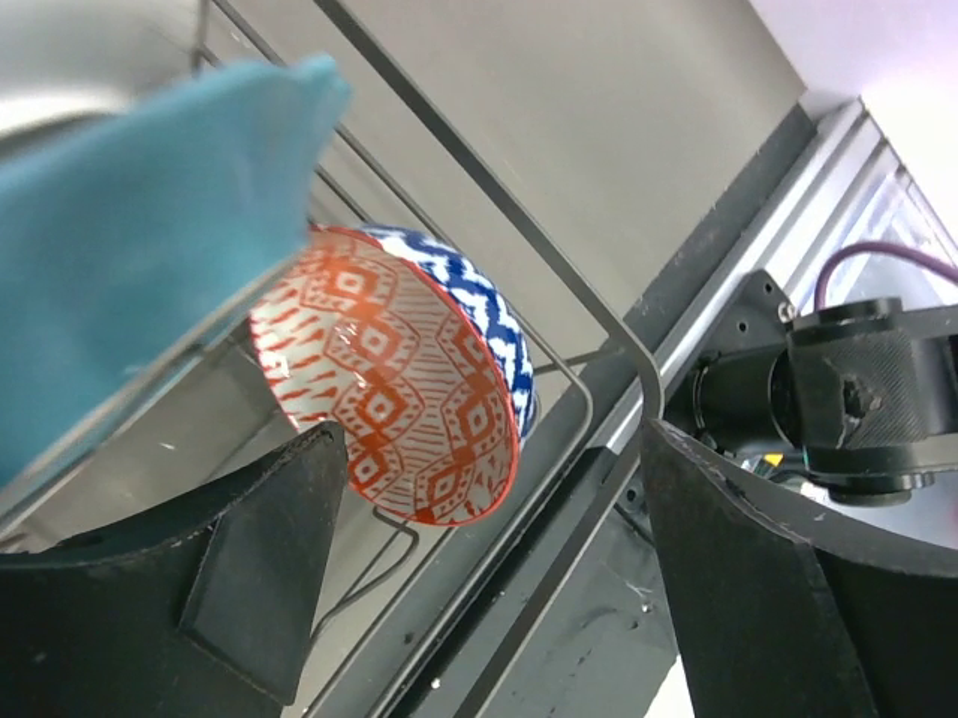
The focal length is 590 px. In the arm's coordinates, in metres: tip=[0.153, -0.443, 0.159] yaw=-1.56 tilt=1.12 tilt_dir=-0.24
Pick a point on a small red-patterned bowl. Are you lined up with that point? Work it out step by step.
Small red-patterned bowl: pixel (367, 347)
Going straight down, the gripper lands at: (380, 448)
Offset right in the image ≈ -0.008 m
Offset up in the image ≈ 0.041 m
Image right, in the arm's axes = (cos(yaw), sin(yaw)) = (cos(-1.56), sin(-1.56)) = (0.011, -1.000)
Image up, in the arm's axes = (-sin(yaw), cos(yaw)) = (1.000, 0.011)
Move = offset right × image right + offset up × image up = -0.008 × (0.011, -1.000) + 0.041 × (1.000, 0.011) = (0.041, 0.008) m
New position = tip + move = (0.153, -0.443) + (0.041, 0.008) = (0.194, -0.435) m
Length of the move = √(0.041² + 0.008²) = 0.042 m
Lined up (within 0.02 m)? 0.042 ≥ 0.02, so no
